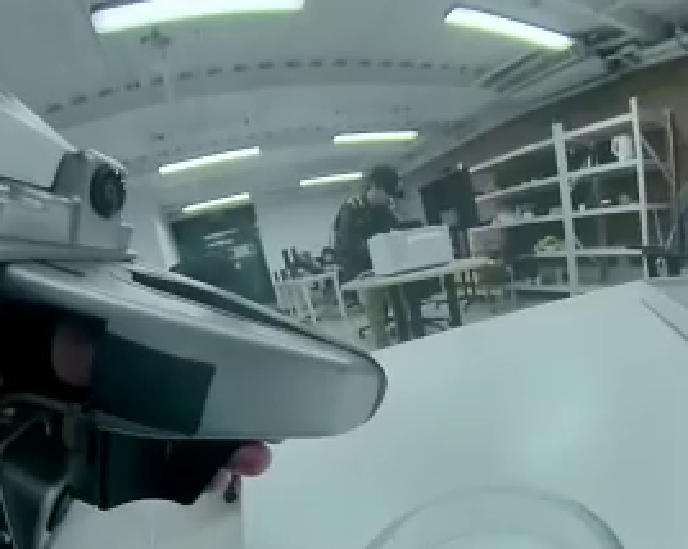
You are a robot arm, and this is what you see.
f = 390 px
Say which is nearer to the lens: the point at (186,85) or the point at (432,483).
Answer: The point at (432,483).
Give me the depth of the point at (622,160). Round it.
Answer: 3.1 m.
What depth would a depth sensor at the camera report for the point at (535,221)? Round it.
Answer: 4.4 m.
